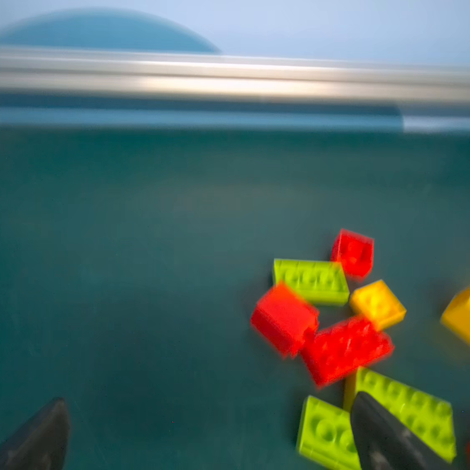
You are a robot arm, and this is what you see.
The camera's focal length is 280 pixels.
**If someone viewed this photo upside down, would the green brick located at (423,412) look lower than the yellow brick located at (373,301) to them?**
No

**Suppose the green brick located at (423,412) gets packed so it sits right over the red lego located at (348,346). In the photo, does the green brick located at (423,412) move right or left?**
Left

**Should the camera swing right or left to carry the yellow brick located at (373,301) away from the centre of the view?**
Left

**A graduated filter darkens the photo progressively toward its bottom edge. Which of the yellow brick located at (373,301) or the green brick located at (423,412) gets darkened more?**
The green brick

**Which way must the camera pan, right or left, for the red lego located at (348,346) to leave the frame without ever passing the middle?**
Left

